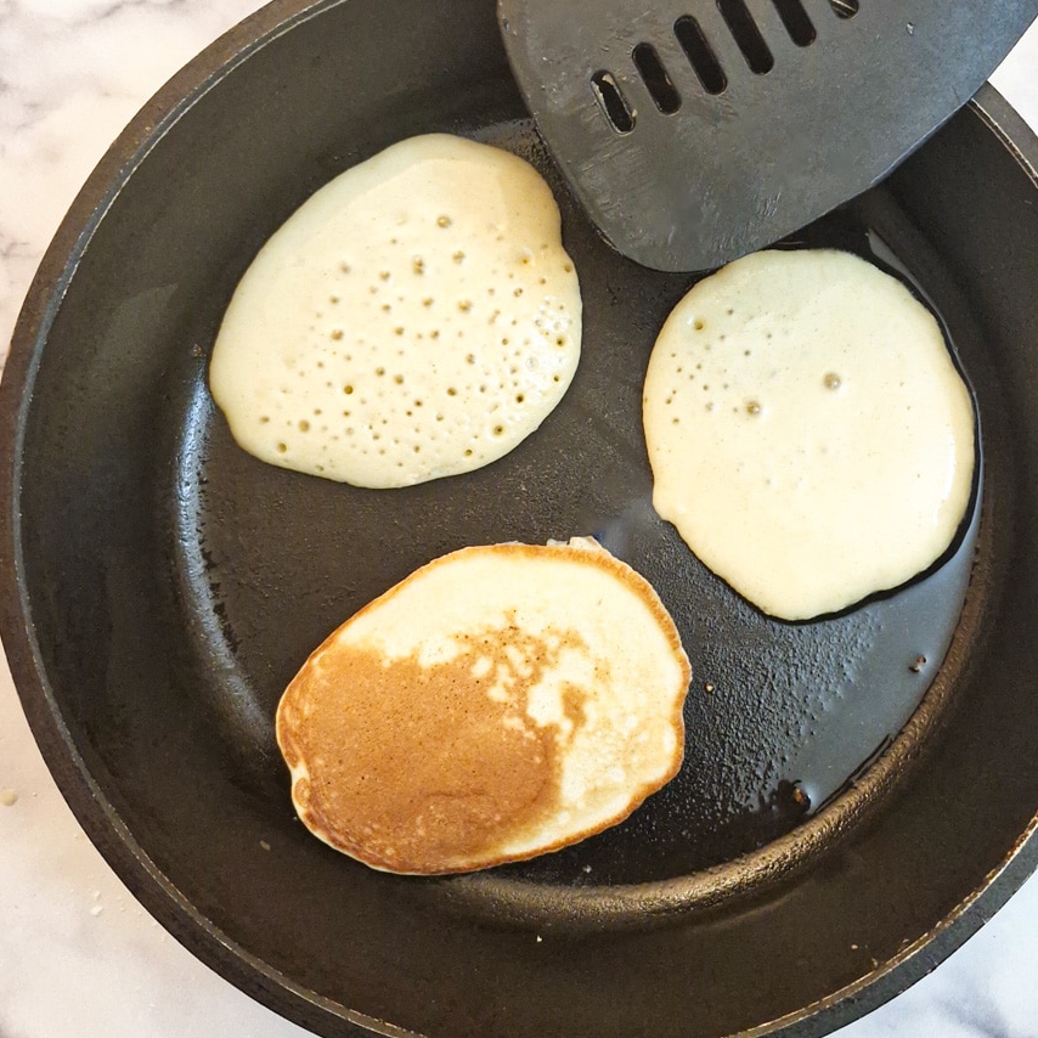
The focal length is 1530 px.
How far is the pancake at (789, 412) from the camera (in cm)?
41.1
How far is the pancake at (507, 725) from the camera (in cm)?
39.8
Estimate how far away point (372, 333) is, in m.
0.404
